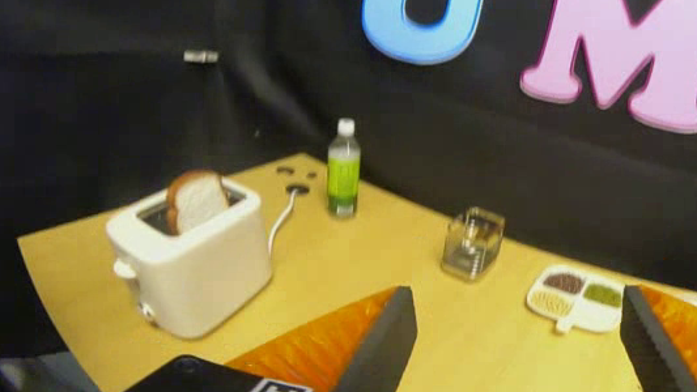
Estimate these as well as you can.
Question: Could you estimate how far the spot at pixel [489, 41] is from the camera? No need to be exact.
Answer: 73 centimeters

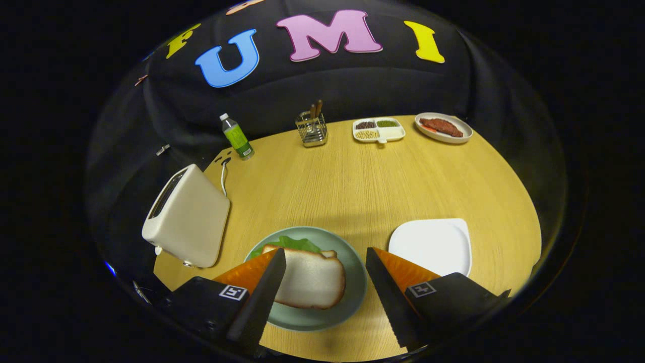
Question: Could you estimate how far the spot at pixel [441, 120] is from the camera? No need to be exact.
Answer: 43 centimeters

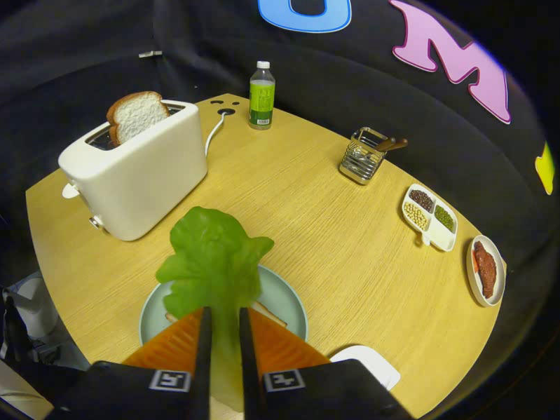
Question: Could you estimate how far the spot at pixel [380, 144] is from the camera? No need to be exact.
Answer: 37 centimeters

